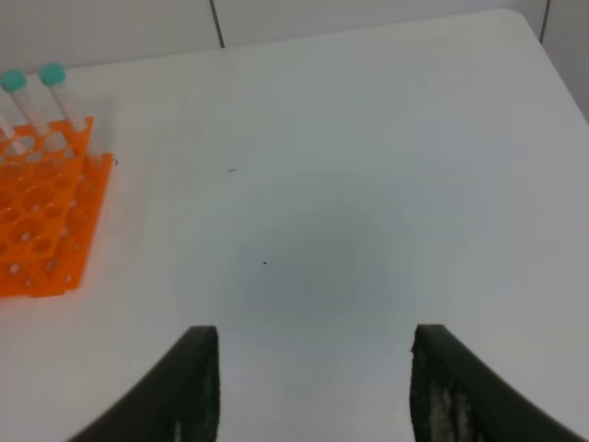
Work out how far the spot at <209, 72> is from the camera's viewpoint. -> 652 millimeters
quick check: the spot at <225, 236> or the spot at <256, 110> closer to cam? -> The spot at <225, 236>
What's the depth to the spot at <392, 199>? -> 491 millimeters
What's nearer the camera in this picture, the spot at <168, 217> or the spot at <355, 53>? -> The spot at <168, 217>
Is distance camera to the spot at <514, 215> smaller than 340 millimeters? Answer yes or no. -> No
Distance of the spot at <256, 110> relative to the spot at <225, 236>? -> 173 millimeters
